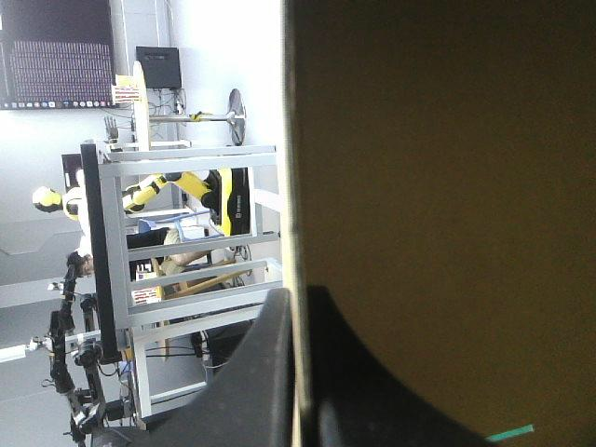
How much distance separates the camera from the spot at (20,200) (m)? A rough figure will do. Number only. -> 4.8
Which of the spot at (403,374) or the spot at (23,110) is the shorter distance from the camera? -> spot at (403,374)
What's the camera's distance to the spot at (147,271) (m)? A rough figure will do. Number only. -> 3.5
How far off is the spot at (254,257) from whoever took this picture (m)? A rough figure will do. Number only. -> 3.6
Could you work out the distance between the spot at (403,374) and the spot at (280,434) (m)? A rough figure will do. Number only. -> 0.1
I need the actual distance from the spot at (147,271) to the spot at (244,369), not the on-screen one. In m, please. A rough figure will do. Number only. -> 3.6
